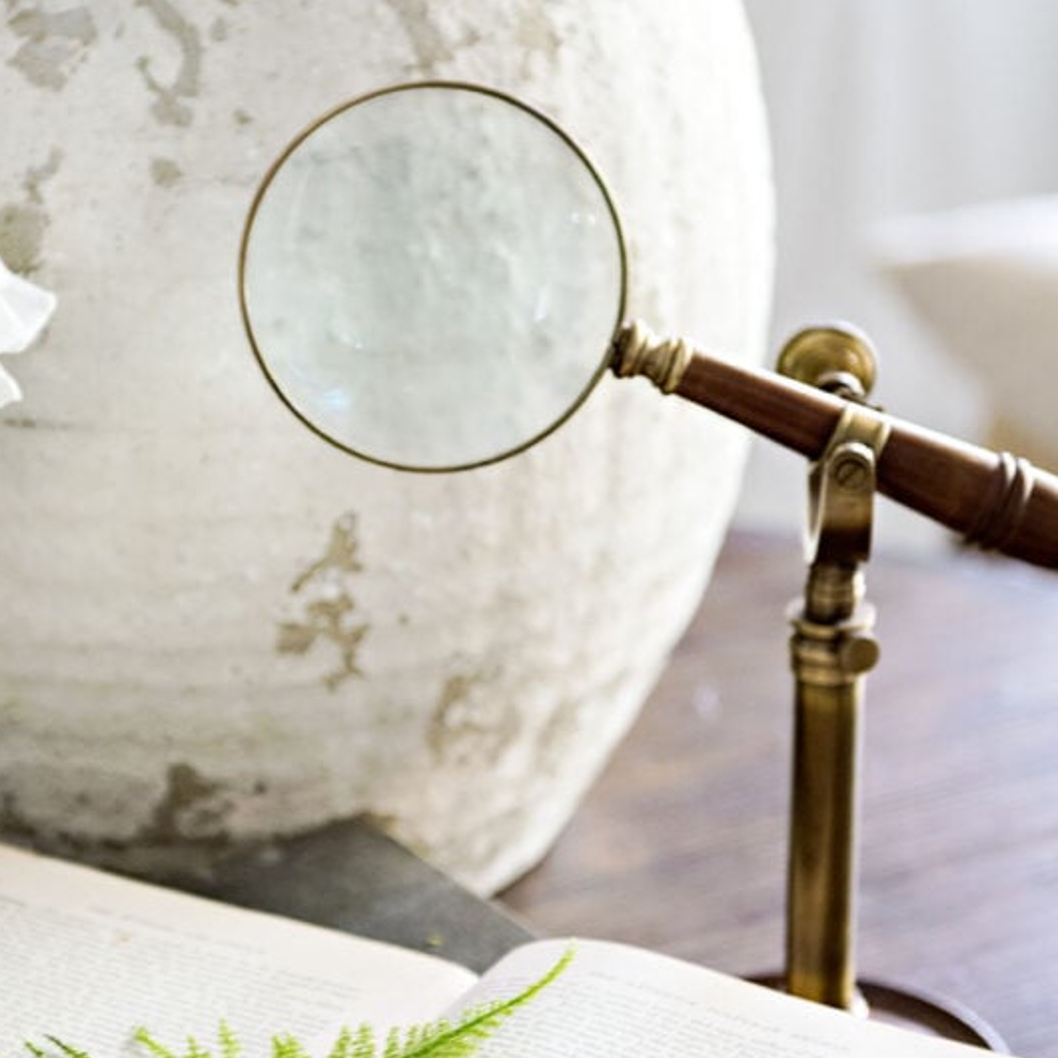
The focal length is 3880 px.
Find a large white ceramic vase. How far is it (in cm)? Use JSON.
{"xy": [138, 172], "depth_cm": 95.5}
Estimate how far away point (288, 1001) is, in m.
0.920
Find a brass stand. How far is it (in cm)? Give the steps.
Position in the image: (835, 699)
Opposite edges: (829, 326), (849, 1007)
Apparent span = √((849 − 829)² + (1007 − 326)²) = 681 px
Physical span ≈ 16.6 cm
Distance = focal length × physical span ÷ apparent span = 3880 × 16.6 ÷ 681 = 94.6 cm
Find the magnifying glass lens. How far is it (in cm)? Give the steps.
Position in the image: (432, 276)
Opposite edges: (380, 462), (492, 92)
Apparent span = √((492 − 380)² + (462 − 92)²) = 387 px
Physical span ≈ 8.9 cm
Distance = focal length × physical span ÷ apparent span = 3880 × 8.9 ÷ 387 = 89.2 cm
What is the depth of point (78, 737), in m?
1.002
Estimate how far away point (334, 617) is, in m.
0.983
